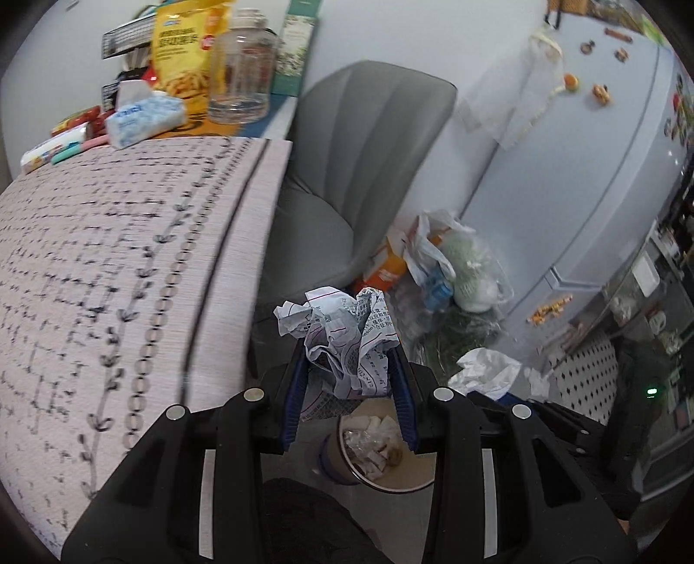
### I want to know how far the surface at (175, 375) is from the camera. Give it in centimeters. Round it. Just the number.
12

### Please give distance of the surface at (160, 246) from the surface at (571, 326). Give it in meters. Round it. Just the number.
1.57

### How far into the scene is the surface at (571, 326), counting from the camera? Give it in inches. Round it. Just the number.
39

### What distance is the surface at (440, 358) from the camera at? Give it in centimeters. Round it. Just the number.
84

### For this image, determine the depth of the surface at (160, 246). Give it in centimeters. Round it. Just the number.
18

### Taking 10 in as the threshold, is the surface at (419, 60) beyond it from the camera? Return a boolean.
true

